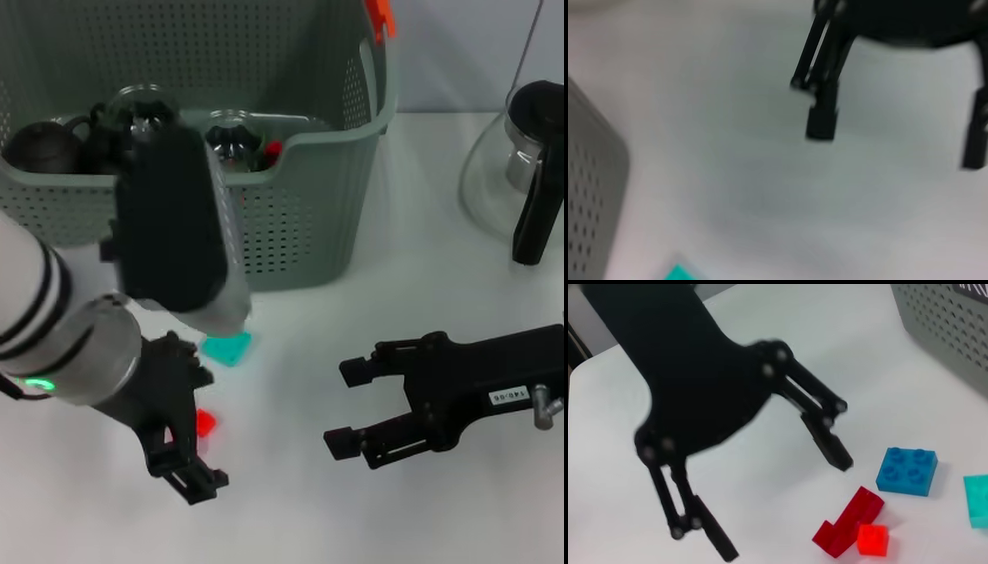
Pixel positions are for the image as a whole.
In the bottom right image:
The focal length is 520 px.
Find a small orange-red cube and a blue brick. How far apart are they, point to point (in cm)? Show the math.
Small orange-red cube: pixel (872, 540), depth: about 31.3 cm
Blue brick: pixel (906, 471), depth: about 33.9 cm
Difference in the image plane: about 4.6 cm
Depth difference = 33.9 - 31.3 = 2.6 cm
Straight-line distance = sqrt(difference in the image plane^2 + depth difference^2) = sqrt(4.6^2 + 2.6^2) = 5.3 cm
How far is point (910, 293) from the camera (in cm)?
40.6
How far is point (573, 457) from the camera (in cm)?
53.8
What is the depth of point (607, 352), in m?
0.720
